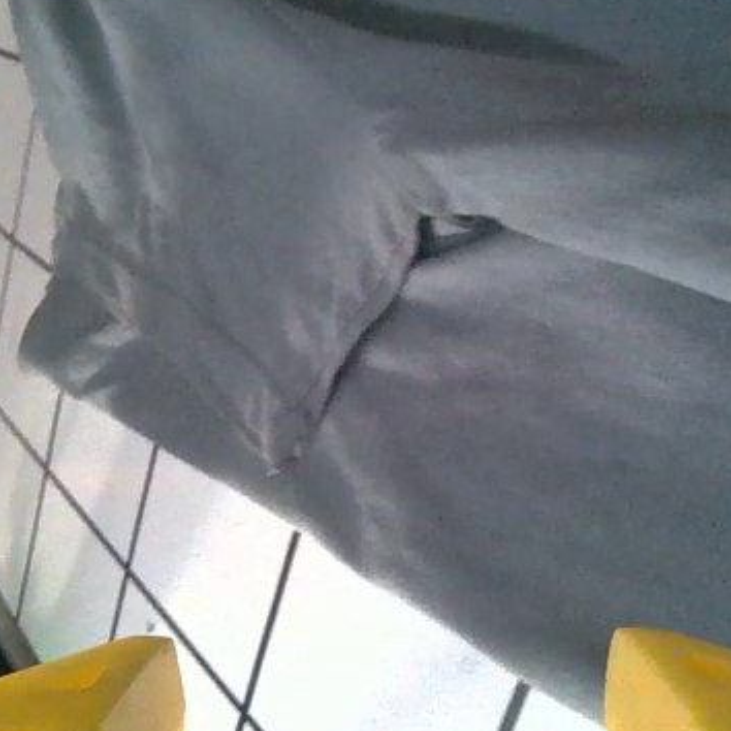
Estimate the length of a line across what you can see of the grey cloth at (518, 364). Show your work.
Physical size ≈ 15.6 cm
Edge pixels: (458, 628), (589, 62)
Size in the image = √((589 - 458)² + (628 - 62)²) = 581 px
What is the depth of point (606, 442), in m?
0.199
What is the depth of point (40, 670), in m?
0.082
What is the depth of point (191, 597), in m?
0.336
